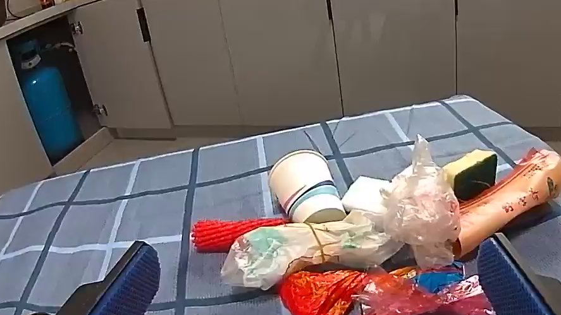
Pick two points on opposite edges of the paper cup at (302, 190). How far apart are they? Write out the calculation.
Actual size ≈ 6.1 cm
Opposite edges: (277, 200), (331, 180)
Size in pixels = sqrt((331 - 277)^2 + (200 - 180)^2) = 58 px
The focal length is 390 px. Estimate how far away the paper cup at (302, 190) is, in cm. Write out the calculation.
Distance = focal length * actual size / size in pixels = 390 * 6.1 / 58 = 41.0 cm
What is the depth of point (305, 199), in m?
0.386
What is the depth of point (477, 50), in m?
1.228
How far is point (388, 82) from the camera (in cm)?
137.7
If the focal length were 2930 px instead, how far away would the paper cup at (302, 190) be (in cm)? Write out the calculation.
Distance = focal length * actual size / size in pixels = 2930 * 6.1 / 58 = 308.2 cm
